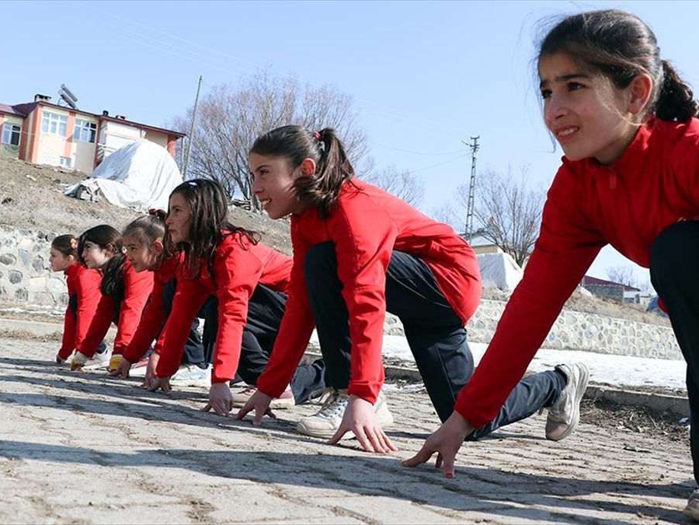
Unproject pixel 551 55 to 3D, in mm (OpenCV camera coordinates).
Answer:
(520, -531, 2195)

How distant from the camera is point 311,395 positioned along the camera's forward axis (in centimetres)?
499

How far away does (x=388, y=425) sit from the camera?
165 inches

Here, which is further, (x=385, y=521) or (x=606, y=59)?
(x=606, y=59)

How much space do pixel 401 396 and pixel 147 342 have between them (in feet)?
6.36

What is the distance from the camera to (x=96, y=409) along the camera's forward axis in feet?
12.4

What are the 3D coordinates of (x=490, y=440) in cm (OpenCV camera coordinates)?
(64, 80, 386)

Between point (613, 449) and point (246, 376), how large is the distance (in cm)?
223

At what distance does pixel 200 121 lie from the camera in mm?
42907

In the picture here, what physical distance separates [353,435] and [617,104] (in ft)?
5.46

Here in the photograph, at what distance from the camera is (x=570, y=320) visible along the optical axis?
21.9 metres

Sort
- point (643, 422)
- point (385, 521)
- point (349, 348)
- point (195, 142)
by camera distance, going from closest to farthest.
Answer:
1. point (385, 521)
2. point (349, 348)
3. point (643, 422)
4. point (195, 142)

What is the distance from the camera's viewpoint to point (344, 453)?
2.89m

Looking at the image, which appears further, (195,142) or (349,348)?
(195,142)

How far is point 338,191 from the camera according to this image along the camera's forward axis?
3511 mm

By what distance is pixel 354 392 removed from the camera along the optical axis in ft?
9.46

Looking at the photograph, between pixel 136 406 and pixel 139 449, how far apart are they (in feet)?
5.39

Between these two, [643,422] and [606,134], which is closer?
[606,134]

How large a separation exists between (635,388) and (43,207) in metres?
15.0

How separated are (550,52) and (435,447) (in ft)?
3.71

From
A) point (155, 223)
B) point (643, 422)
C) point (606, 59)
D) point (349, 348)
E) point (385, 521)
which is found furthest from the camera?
point (155, 223)

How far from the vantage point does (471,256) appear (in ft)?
12.8

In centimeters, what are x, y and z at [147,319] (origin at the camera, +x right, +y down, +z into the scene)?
(-140, 40, 590)
